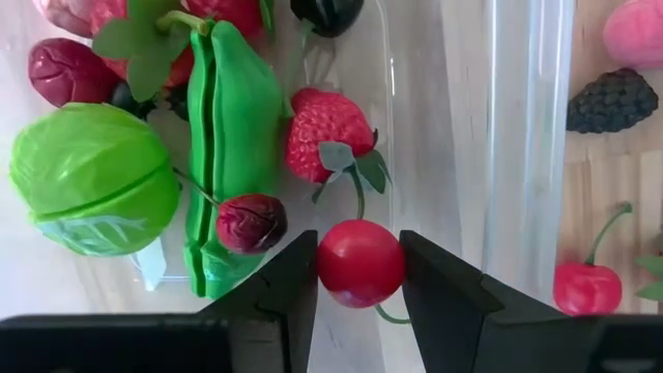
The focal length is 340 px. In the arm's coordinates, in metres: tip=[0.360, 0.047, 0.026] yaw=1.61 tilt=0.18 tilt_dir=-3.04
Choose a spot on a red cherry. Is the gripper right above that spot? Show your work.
Red cherry: pixel (359, 262)
Where the gripper would land: (365, 247)
Gap right in the picture ≈ -0.003 m
Gap up in the picture ≈ 0.003 m
Picture right, in the arm's axes = (cos(yaw), sin(yaw)) = (cos(1.61), sin(1.61)) = (-0.039, 0.999)
Picture up, in the arm's axes = (-sin(yaw), cos(yaw)) = (-0.999, -0.039)
Move = gap right × picture right + gap up × picture up = -0.003 × (-0.039, 0.999) + 0.003 × (-0.999, -0.039) = (-0.003, -0.003) m
Goal = tip + move = (0.360, 0.047) + (-0.003, -0.003) = (0.357, 0.044) m
Length of the move = √((-0.003)² + (-0.003)²) = 0.004 m
Lined up (within 0.02 m)? 0.004 < 0.02, so yes
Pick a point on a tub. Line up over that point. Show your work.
Tub: pixel (523, 124)
Where the gripper would land: (365, 247)
Gap right in the picture ≈ 0.067 m
Gap up in the picture ≈ 0.040 m
Picture right, in the arm's axes = (cos(yaw), sin(yaw)) = (cos(1.61), sin(1.61)) = (-0.039, 0.999)
Picture up, in the arm's axes = (-sin(yaw), cos(yaw)) = (-0.999, -0.039)
Move = gap right × picture right + gap up × picture up = 0.067 × (-0.039, 0.999) + 0.040 × (-0.999, -0.039) = (-0.043, 0.065) m
Goal = tip + move = (0.360, 0.047) + (-0.043, 0.065) = (0.317, 0.112) m
Length of the move = √((-0.043)² + 0.065²) = 0.078 m
Lined up before the move (within 0.02 m)? 0.078 ≥ 0.02, so no
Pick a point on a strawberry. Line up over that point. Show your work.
Strawberry: pixel (326, 133)
Where the gripper would land: (365, 247)
Gap right in the picture ≈ -0.013 m
Gap up in the picture ≈ 0.038 m
Picture right, in the arm's axes = (cos(yaw), sin(yaw)) = (cos(1.61), sin(1.61)) = (-0.039, 0.999)
Picture up, in the arm's axes = (-sin(yaw), cos(yaw)) = (-0.999, -0.039)
Move = gap right × picture right + gap up × picture up = -0.013 × (-0.039, 0.999) + 0.038 × (-0.999, -0.039) = (-0.037, -0.014) m
Goal = tip + move = (0.360, 0.047) + (-0.037, -0.014) = (0.323, 0.033) m
Length of the move = √((-0.037)² + (-0.014)²) = 0.040 m
Lined up before the move (within 0.02 m)? 0.040 ≥ 0.02, so no
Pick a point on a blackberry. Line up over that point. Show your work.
Blackberry: pixel (611, 101)
Where the gripper would land: (365, 247)
Gap right in the picture ≈ 0.093 m
Gap up in the picture ≈ 0.048 m
Picture right, in the arm's axes = (cos(yaw), sin(yaw)) = (cos(1.61), sin(1.61)) = (-0.039, 0.999)
Picture up, in the arm's axes = (-sin(yaw), cos(yaw)) = (-0.999, -0.039)
Move = gap right × picture right + gap up × picture up = 0.093 × (-0.039, 0.999) + 0.048 × (-0.999, -0.039) = (-0.052, 0.091) m
Goal = tip + move = (0.360, 0.047) + (-0.052, 0.091) = (0.308, 0.138) m
Length of the move = √((-0.052)² + 0.091²) = 0.105 m
Lined up before the move (within 0.02 m)? 0.105 ≥ 0.02, so no
